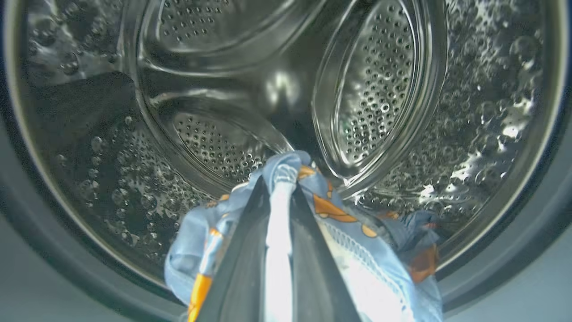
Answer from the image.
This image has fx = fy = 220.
Question: Guess how far the spot at pixel (125, 285) is from the lens. A rough figure will do.
Answer: 183 millimeters.

Question: Guess how far the spot at pixel (387, 78) is from the lens. A rough figure will do.
Answer: 341 millimeters.

Question: Guess how far the spot at pixel (351, 23) is from the lens. A rough figure will do.
Answer: 318 millimeters.

Question: Guess how far the spot at pixel (276, 56) is from the lens. A rough figure will do.
Answer: 348 millimeters.

Question: Guess how far the spot at pixel (367, 113) is from the lens. A rough figure will do.
Answer: 370 millimeters.

Question: Guess how far the spot at pixel (337, 31) is from the lens. A rough figure will do.
Answer: 323 millimeters.

Question: how far away is the spot at pixel (351, 23) from the spot at pixel (125, 285)
A rough figure will do.
Answer: 411 millimeters.

Question: Estimate the distance from the camera to the spot at pixel (118, 300). A rough figure will do.
Answer: 174 millimeters.

